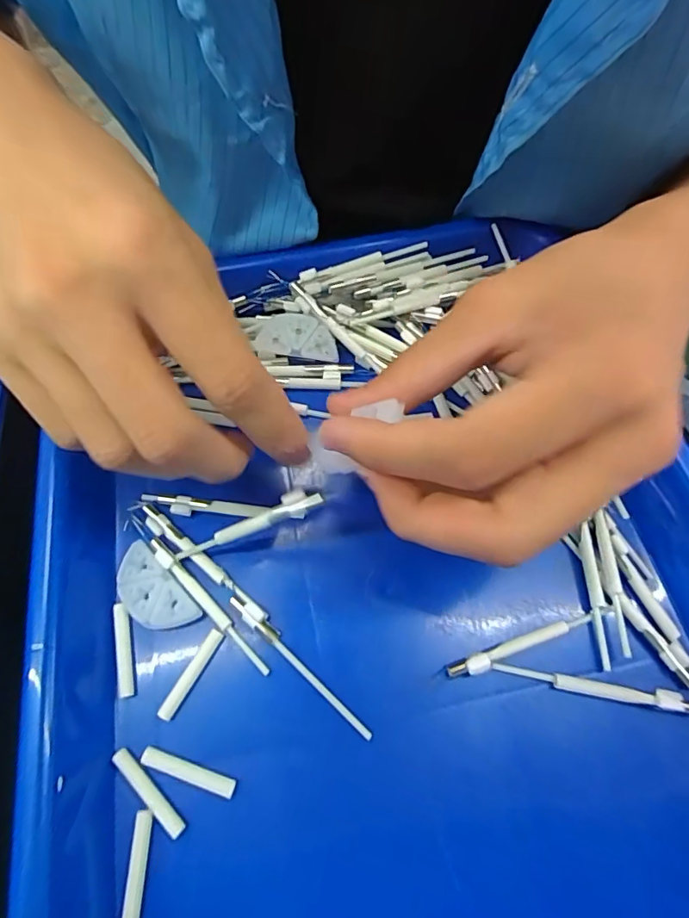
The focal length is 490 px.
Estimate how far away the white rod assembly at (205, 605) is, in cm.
19.2
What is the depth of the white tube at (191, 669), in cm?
18.0
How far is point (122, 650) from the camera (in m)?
0.182
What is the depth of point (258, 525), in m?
0.183
